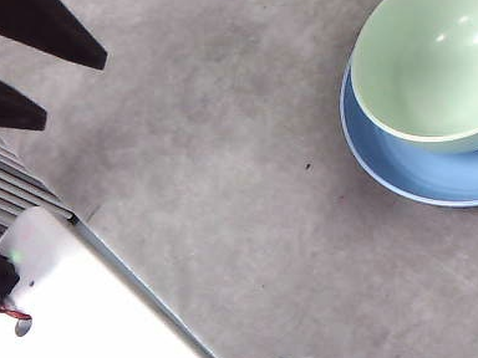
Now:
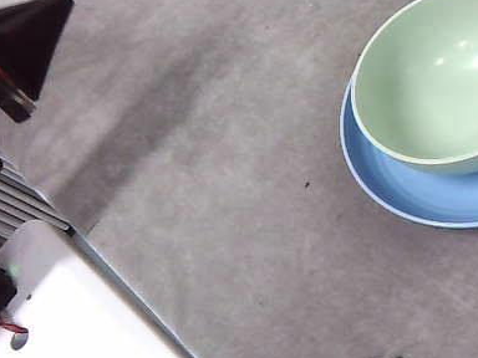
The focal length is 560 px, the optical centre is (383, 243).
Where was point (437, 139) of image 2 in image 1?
[440, 117]
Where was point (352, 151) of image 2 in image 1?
[353, 131]
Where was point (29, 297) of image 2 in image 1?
[32, 284]
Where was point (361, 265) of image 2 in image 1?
[364, 246]
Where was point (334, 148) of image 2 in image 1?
[334, 128]
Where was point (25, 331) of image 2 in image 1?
[28, 318]
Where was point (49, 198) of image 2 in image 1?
[49, 185]
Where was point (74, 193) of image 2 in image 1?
[74, 179]
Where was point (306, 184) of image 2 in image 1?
[307, 165]
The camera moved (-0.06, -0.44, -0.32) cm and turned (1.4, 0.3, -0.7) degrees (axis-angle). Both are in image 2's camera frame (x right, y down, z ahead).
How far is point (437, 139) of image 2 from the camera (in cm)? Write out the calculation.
In image 1: (440, 117)
Lens distortion: small
Without the rotation = (440, 117) rotated by (-1.4, -0.3, 0.7) degrees = (438, 132)
Shift in y = 132 − 139 = -7 px, too small to triangulate
Estimated depth ≈ 40.3 cm
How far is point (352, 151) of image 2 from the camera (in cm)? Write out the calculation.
In image 1: (353, 131)
Lens distortion: small
Without the rotation = (353, 131) rotated by (-1.4, -0.3, 0.7) degrees = (351, 145)
Shift in y = 145 − 151 = -6 px, too small to triangulate
Estimated depth ≈ 40.6 cm
